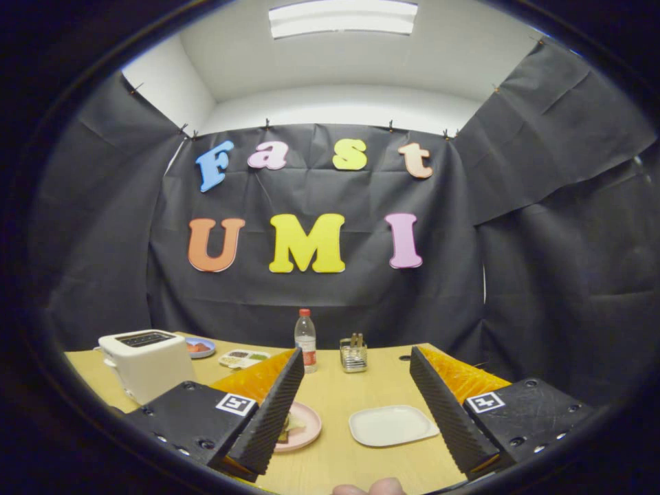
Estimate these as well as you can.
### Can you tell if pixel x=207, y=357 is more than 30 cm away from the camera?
Yep.

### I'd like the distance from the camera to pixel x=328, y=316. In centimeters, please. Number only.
97.0

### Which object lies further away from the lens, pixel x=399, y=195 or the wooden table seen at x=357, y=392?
pixel x=399, y=195

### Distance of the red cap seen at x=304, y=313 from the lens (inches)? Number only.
24.6

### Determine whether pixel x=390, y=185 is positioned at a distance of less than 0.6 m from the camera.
Nope.

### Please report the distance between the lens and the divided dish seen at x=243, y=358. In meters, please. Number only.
0.620

